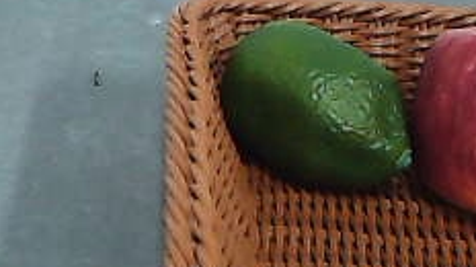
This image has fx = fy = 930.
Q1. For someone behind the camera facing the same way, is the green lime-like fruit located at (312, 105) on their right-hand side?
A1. Yes

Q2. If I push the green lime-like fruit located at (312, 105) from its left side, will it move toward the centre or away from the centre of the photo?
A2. Away from the centre

